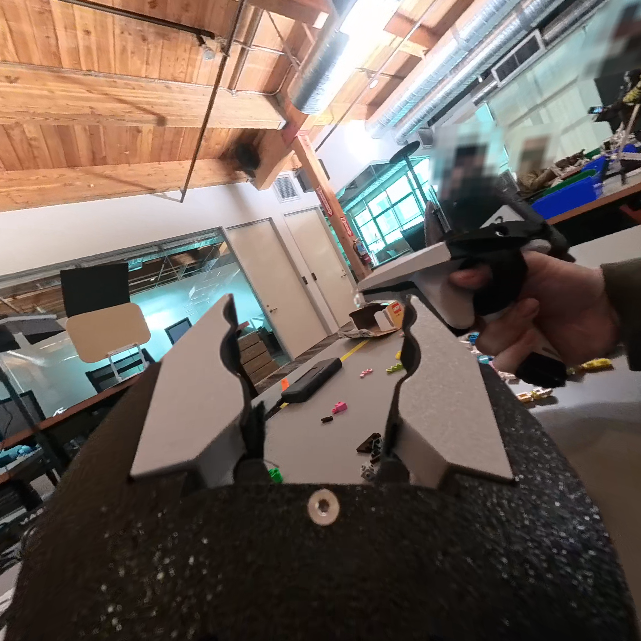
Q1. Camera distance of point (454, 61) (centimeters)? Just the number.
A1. 373.9

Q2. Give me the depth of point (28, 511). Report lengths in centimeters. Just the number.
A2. 137.6

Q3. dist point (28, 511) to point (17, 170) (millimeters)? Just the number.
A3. 3463

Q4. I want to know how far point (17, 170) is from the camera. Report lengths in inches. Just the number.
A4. 113.2

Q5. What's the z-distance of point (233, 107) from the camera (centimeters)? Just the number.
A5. 319.2

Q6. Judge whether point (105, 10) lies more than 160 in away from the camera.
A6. no

